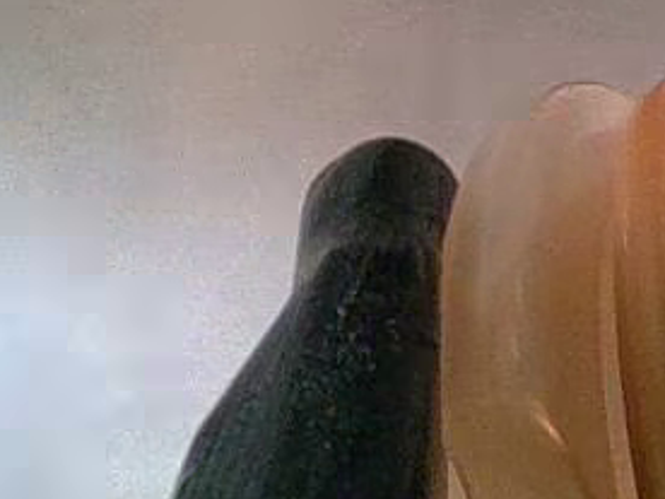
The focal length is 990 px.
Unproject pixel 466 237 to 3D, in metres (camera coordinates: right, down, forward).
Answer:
(0.012, -0.001, 0.088)

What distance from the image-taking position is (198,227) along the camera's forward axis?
69.6 cm

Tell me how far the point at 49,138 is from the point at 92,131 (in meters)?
0.031

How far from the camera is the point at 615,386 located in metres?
0.073

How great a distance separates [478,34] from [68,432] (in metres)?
0.393

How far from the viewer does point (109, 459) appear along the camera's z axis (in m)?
0.719

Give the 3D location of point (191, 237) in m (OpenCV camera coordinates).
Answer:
(-0.094, -0.010, 0.697)

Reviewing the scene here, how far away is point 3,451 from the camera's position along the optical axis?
73.7 cm

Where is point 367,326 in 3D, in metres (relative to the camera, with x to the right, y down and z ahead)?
(0.003, 0.005, 0.068)

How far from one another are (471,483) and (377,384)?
2.0 centimetres

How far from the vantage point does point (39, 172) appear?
2.357ft

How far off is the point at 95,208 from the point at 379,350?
66.7 centimetres

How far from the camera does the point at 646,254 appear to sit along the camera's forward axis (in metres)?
0.077

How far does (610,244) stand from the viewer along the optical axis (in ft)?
0.266

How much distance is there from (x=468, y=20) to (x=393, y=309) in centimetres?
61.4

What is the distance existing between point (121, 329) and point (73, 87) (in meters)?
0.170

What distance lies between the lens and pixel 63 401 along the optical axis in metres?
0.725

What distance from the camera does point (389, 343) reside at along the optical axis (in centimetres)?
6.7
